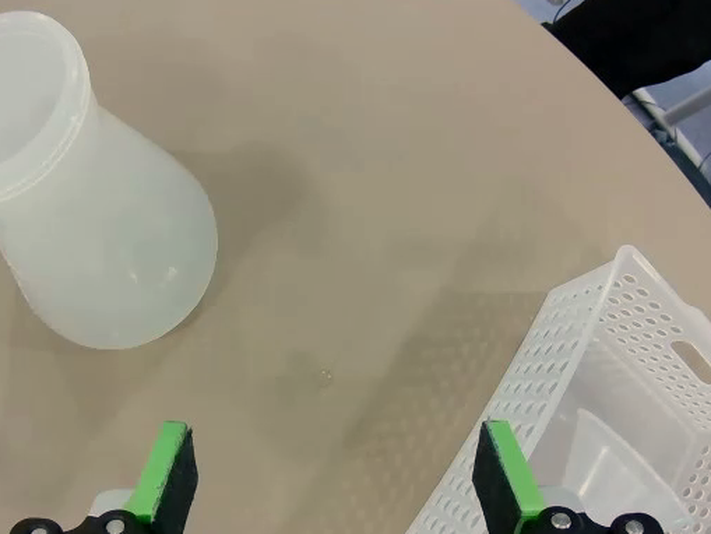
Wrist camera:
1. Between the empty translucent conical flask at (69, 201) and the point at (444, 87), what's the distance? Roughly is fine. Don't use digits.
twenty-six centimetres
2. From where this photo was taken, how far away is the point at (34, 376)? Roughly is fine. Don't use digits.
twenty-two centimetres
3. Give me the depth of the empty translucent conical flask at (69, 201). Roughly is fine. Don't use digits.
eleven centimetres
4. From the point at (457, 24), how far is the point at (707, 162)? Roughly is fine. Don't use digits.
one hundred ninety-five centimetres
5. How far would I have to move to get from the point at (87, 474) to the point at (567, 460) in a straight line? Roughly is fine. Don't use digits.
twenty-eight centimetres
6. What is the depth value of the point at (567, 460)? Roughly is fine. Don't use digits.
twenty-nine centimetres
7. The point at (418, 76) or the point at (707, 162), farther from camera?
the point at (707, 162)
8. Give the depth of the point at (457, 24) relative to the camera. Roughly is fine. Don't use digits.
thirty-two centimetres
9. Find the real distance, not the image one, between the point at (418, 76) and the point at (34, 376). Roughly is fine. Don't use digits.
twenty-nine centimetres
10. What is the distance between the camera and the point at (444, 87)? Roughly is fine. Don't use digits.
thirty-one centimetres
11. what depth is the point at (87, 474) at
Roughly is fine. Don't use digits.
twenty-two centimetres
